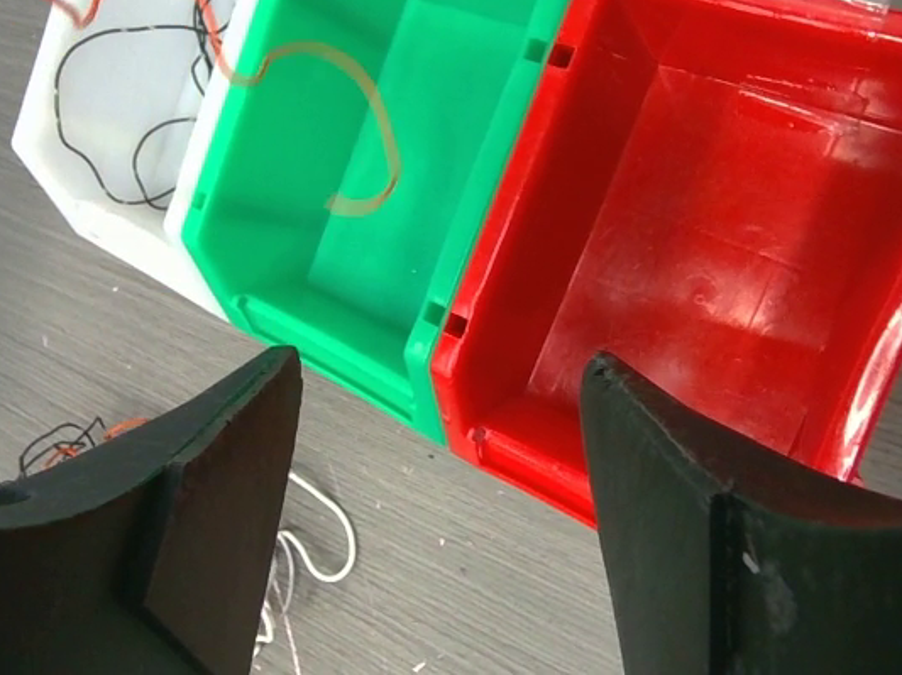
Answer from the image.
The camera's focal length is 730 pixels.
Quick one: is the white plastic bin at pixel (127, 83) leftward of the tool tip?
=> Yes
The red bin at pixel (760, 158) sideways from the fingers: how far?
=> Just about 11.7 centimeters to the right.
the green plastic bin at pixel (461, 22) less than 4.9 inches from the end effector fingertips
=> No
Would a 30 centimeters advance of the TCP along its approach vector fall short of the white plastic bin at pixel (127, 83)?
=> No
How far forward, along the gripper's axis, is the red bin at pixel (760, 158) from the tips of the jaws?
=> Still 12.2 centimeters.
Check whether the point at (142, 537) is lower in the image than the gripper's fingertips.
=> Yes.
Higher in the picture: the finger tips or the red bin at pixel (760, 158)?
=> In the picture, the red bin at pixel (760, 158) appears higher than the finger tips.
